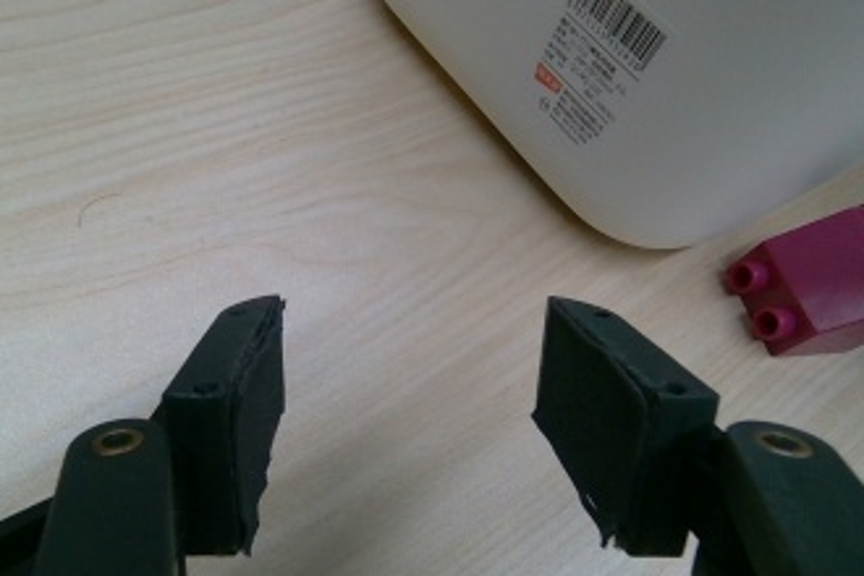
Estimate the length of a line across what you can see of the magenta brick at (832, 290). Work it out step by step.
Real size ≈ 3.7 cm
Endpoints: (807, 226), (854, 345)
Size in the image = √((854 - 807)² + (345 - 226)²) = 128 px
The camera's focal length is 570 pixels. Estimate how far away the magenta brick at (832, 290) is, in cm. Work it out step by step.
Distance = focal length · real size / size in the image = 570 · 3.7 / 128 = 16.5 cm
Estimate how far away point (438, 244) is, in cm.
16.4
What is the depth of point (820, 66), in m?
0.112
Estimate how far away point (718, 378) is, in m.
0.159
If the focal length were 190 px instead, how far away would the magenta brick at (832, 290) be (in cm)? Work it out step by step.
Distance = focal length · real size / size in the image = 190 · 3.7 / 128 = 5.5 cm
